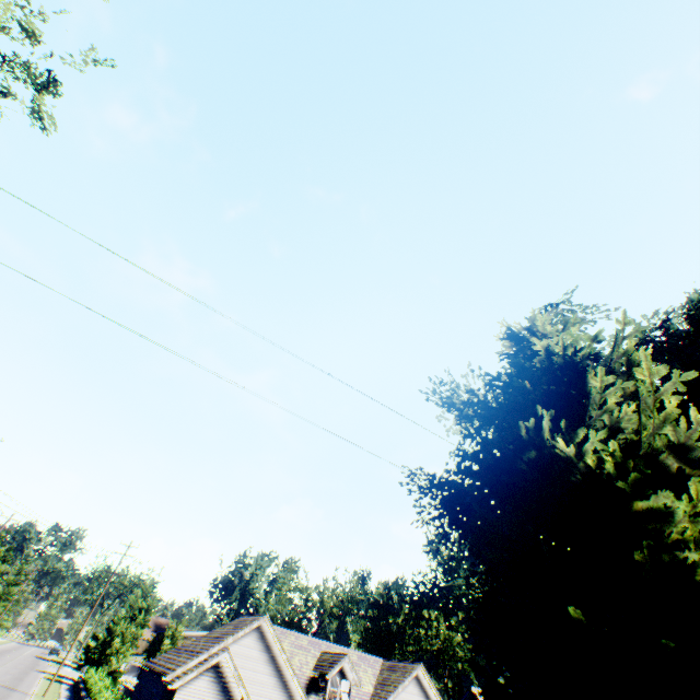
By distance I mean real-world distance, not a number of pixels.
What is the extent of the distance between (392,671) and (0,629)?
303 ft

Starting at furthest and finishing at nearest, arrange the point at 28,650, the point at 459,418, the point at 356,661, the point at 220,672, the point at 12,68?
the point at 28,650
the point at 356,661
the point at 220,672
the point at 12,68
the point at 459,418

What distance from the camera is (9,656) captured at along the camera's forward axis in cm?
5091

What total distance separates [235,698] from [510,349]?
2893 centimetres

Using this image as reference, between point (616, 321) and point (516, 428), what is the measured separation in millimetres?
2949

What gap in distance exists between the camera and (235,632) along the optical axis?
81.4 feet

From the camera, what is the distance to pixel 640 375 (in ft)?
15.2

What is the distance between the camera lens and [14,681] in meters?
32.8

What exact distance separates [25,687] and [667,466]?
5186 centimetres

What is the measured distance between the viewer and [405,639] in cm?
6444

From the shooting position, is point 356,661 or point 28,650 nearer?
point 356,661

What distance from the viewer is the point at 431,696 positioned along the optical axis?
2991 centimetres

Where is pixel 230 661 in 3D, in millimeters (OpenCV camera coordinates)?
(-7822, 20323, 22859)

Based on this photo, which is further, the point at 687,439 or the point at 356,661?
the point at 356,661

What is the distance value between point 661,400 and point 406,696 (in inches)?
1361

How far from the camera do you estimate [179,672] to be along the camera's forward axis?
22.2 m

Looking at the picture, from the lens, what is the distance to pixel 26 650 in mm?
68812

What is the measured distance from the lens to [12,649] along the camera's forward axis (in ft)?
209

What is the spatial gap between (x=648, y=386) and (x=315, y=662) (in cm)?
3622

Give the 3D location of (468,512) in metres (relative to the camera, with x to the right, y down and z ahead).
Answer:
(2.97, 4.06, 8.76)

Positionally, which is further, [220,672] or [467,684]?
[220,672]

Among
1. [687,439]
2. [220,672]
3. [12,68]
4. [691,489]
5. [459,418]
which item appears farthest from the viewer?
[220,672]

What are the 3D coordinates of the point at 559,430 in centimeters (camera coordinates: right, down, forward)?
(352, 135, 589)
